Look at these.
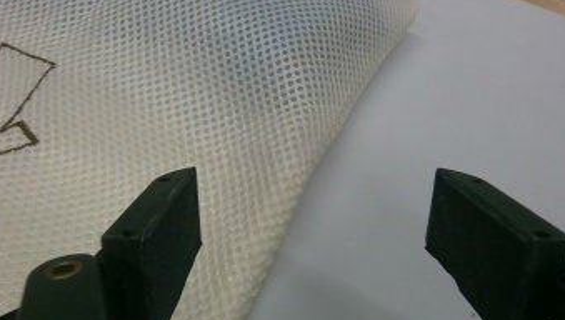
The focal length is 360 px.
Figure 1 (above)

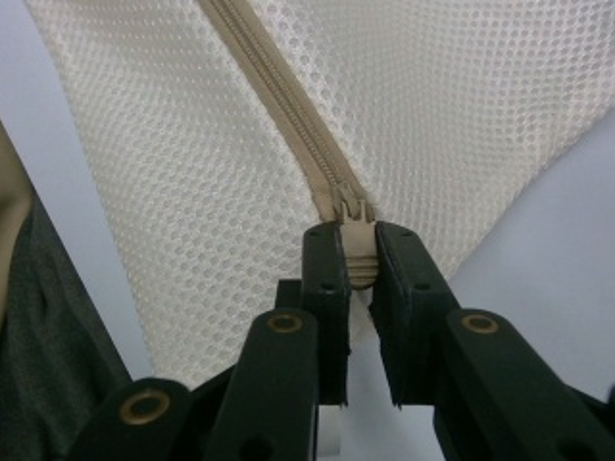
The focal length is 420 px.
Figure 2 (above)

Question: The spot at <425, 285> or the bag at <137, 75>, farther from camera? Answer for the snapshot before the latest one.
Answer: bag at <137, 75>

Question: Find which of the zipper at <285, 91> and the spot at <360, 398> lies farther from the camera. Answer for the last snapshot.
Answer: spot at <360, 398>

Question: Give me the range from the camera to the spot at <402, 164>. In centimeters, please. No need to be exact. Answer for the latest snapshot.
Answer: 12

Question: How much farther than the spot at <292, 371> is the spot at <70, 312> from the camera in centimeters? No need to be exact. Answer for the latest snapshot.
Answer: 17

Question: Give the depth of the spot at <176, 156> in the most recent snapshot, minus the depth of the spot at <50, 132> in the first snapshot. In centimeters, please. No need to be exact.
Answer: -4

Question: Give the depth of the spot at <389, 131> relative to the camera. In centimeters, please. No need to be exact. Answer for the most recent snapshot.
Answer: 12

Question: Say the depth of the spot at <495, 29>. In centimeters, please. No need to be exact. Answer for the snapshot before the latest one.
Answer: 26

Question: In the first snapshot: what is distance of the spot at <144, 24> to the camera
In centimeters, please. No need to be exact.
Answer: 19

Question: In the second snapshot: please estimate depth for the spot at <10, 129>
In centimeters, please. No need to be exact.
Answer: 16

